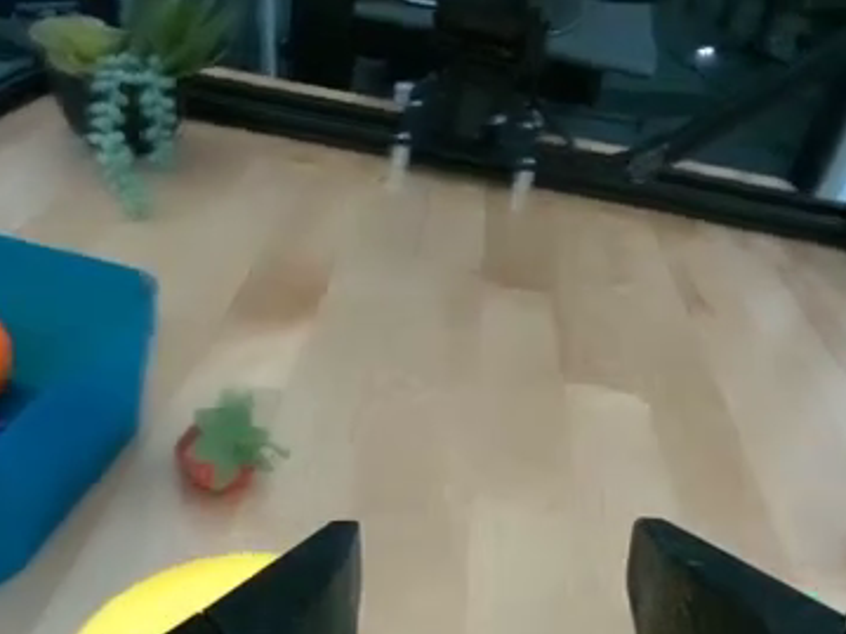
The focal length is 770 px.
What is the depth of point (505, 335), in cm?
44.4
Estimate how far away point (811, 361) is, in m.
0.485
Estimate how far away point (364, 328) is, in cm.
42.5
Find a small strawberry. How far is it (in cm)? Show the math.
Pixel: (227, 448)
Endpoints: (183, 475), (257, 424)
Apparent size = √((257 − 183)² + (475 − 424)²) = 90 px
True size ≈ 3.5 cm
Depth = focal length × true size ÷ apparent size = 770 × 3.5 ÷ 90 = 29.9 cm
